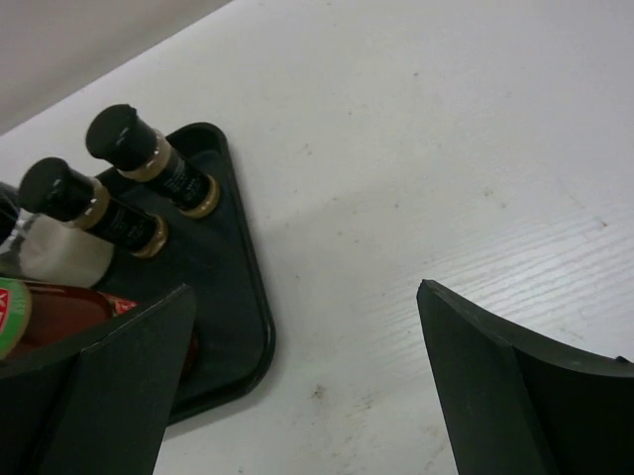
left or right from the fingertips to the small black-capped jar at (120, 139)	Left
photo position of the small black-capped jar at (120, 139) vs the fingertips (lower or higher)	Higher
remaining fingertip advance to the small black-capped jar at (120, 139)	0.126 meters
